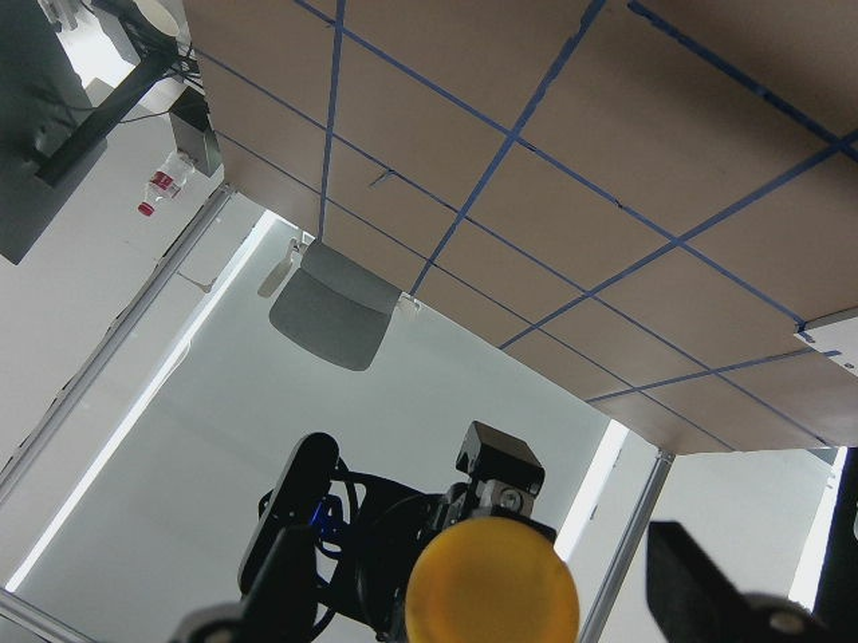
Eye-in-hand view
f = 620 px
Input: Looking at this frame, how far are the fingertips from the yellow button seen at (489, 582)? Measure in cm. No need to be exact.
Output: About 1 centimeter.
